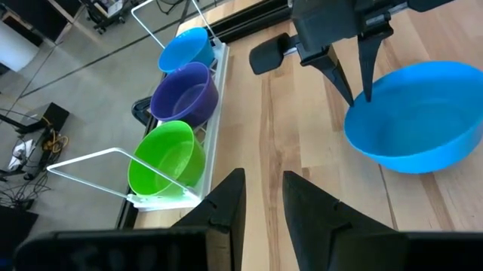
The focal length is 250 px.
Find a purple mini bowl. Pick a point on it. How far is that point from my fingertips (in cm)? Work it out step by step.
Where the fingertips would meet: pixel (266, 180), depth ≈ 11.0 cm
Purple mini bowl: pixel (185, 97), depth ≈ 45.4 cm
Forward = object depth - fingertip depth = 45.4 - 11.0 = 34.4 cm
Right of the fingertips ≈ -11.9 cm
Down from the fingertips ≈ -9.4 cm
Total distance = √(forward² + right² + down²) = √(34.4² + (-11.9)² + (-9.4)²) = 37.6 cm
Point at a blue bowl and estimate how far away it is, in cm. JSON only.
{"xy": [415, 129], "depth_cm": 26.0}
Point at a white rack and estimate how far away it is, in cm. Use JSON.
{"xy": [182, 203], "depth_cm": 35.3}
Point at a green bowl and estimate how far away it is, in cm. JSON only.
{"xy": [170, 149], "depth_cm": 40.7}
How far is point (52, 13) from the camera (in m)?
4.21
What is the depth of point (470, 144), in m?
0.20
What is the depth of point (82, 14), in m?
4.49
